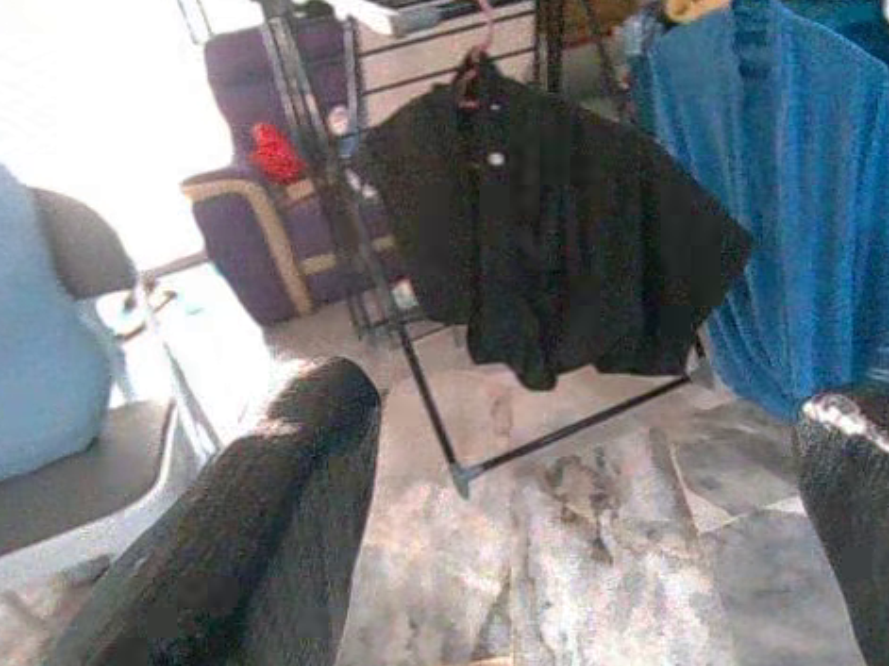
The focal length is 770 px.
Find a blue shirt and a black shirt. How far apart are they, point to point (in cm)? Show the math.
Blue shirt: pixel (786, 197), depth ≈ 95.1 cm
Black shirt: pixel (540, 244), depth ≈ 86.6 cm
Offset in the image plane ≈ 31.4 cm
Depth offset = 95.1 - 86.6 = 8.5 cm
Straight-line distance = √(offset in the image plane² + depth offset²) = √(31.4² + 8.5²) = 32.5 cm
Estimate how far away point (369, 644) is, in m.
1.125
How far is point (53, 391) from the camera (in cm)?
95.5
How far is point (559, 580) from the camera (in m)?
1.158
